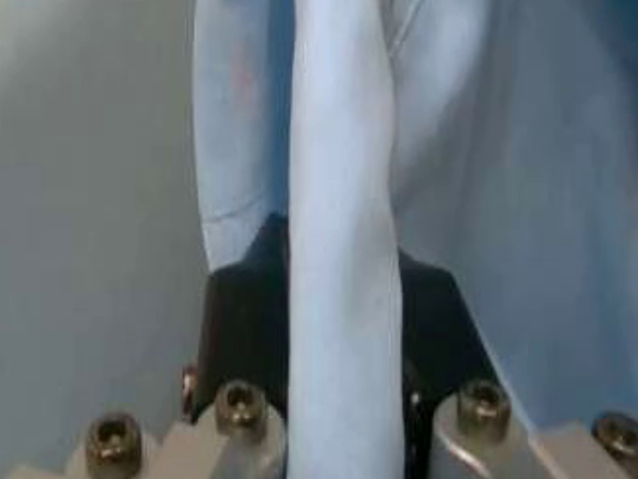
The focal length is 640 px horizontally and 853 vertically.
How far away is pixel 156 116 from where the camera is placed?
65.0cm

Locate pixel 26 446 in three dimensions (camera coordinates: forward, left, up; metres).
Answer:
(0.507, 0.245, -0.130)

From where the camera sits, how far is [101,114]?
587 mm

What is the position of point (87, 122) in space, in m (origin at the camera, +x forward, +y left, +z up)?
(0.573, 0.215, 0.081)

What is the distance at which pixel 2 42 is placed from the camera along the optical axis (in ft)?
1.709

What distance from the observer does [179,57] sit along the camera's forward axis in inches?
26.78

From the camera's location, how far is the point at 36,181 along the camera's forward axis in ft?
1.713

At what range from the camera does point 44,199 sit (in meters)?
0.529

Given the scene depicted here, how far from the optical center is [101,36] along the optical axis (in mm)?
592

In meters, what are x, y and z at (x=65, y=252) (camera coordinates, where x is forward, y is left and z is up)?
(0.545, 0.225, -0.008)

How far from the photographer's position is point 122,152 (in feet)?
1.994

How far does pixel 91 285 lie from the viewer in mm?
572
